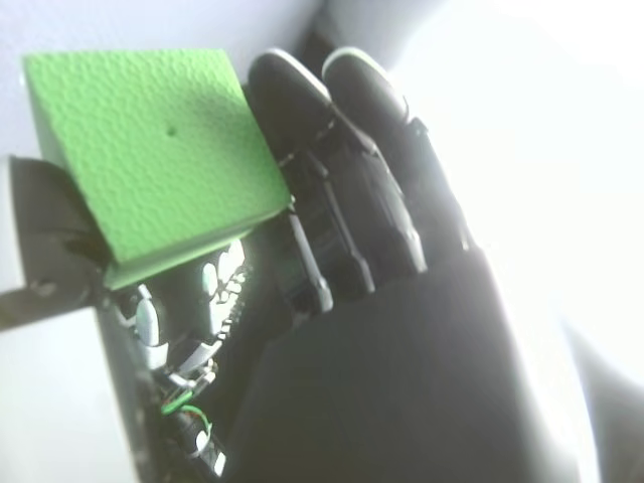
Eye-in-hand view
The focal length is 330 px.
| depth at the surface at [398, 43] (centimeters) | 37.9 |
